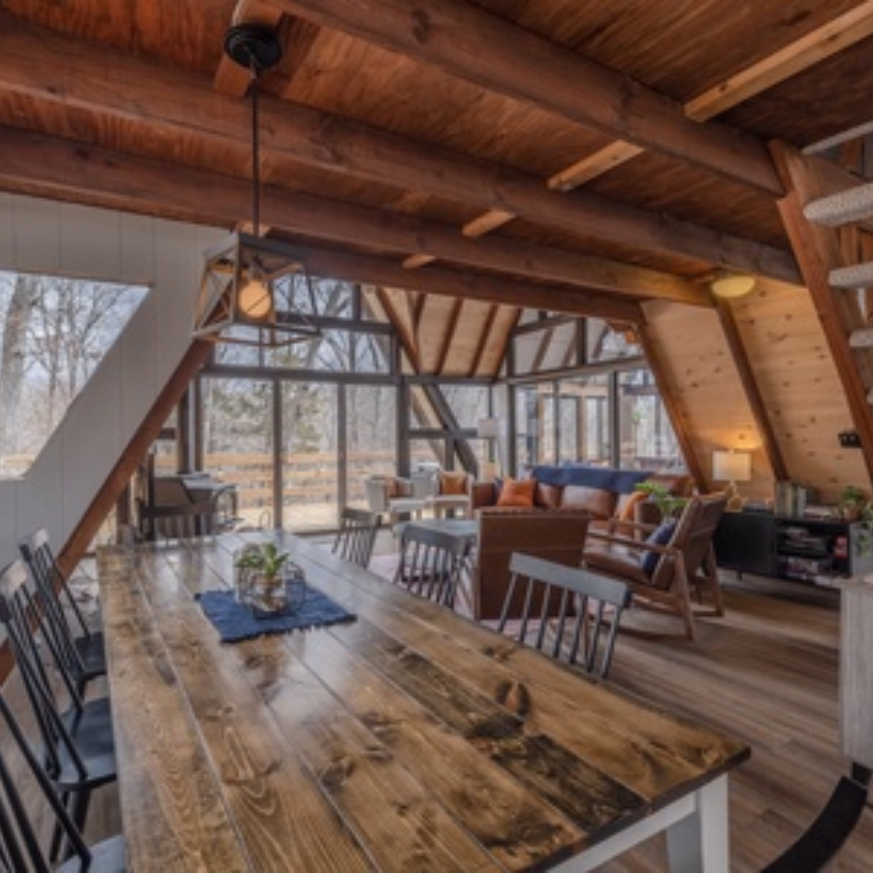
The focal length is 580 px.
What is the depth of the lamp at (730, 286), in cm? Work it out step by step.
Endpoints: (709, 285), (756, 285)
Actual span ≈ 33.8 cm
Apparent span = 756 - 709 = 47 px
Depth = focal length × actual span / apparent span = 580 × 33.8 / 47 = 417.1 cm
